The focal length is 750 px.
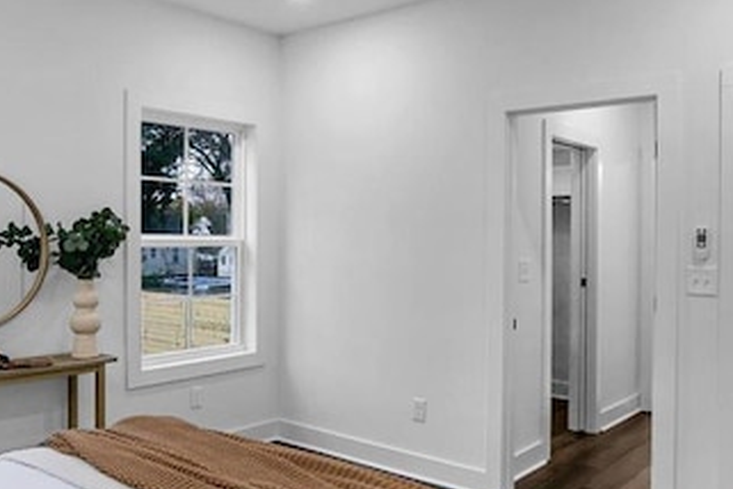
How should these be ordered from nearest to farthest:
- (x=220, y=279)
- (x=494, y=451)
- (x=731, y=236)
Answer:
(x=731, y=236)
(x=494, y=451)
(x=220, y=279)

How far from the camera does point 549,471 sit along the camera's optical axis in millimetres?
4475

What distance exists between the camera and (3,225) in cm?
349

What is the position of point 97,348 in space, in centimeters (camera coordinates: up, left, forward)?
(-54, 142, 383)

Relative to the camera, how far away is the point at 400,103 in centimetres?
435

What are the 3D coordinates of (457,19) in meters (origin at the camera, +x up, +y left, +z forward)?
(1.23, -0.49, 4.13)

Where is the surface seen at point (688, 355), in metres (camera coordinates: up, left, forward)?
(-0.48, -1.40, 3.37)

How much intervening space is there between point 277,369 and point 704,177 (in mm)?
2849

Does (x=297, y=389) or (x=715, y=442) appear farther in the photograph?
(x=297, y=389)

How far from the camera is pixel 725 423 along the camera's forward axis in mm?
3282

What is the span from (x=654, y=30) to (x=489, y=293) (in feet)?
4.85

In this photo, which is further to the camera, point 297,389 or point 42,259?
point 297,389

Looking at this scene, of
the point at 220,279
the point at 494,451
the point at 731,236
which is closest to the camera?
the point at 731,236

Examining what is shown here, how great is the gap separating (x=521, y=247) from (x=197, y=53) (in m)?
2.21

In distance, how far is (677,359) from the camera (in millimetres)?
3403

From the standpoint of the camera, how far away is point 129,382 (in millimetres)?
4007

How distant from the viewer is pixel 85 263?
3598mm

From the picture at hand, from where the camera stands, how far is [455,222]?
4139mm

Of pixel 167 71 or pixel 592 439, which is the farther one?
pixel 592 439

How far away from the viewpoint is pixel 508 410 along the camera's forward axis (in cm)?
400

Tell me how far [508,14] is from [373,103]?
0.94m

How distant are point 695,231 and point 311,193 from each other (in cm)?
228

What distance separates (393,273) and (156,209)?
1450 millimetres
